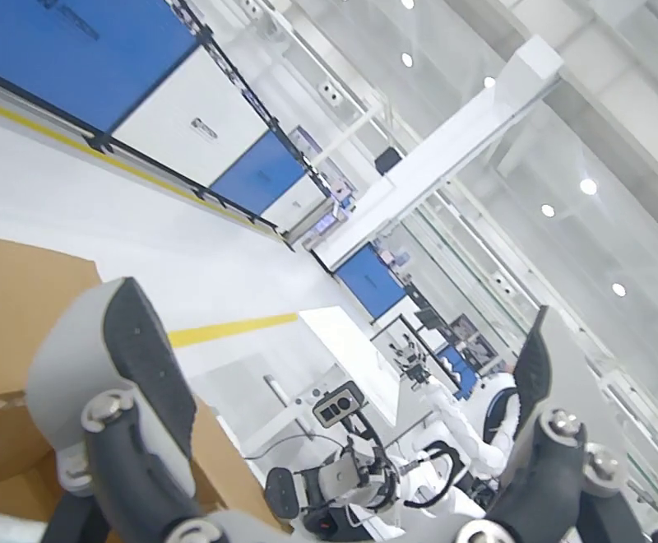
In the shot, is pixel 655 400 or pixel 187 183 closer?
pixel 187 183

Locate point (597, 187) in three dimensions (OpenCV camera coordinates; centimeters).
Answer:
(431.3, -136.1, 616.0)

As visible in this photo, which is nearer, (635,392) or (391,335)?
(391,335)

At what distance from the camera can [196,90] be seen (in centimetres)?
307.4

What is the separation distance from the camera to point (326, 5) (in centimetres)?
727.6

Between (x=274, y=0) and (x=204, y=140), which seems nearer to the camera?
(x=204, y=140)

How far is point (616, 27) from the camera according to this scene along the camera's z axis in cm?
529.6

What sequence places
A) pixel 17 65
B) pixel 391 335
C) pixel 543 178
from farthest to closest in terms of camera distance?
pixel 543 178
pixel 391 335
pixel 17 65

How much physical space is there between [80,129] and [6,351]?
309.7cm

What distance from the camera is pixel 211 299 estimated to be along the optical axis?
9.142 feet

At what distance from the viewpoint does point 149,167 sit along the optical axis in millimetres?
3494

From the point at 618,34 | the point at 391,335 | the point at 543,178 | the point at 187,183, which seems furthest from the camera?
the point at 543,178

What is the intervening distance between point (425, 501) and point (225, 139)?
12.140 feet

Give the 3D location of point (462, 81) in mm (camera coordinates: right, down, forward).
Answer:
(2264, -3236, 6680)

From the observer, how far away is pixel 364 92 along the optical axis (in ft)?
23.986

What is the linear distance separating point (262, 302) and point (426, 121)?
17.418ft

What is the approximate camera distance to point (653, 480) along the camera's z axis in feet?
19.237

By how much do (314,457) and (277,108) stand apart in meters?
6.347

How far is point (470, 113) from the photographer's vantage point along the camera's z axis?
232.72 inches

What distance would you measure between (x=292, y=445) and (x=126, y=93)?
101.24 inches

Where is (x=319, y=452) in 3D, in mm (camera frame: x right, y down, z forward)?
(-55, 1096, 2318)

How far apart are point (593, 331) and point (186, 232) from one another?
700.9cm

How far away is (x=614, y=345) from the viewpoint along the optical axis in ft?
21.824
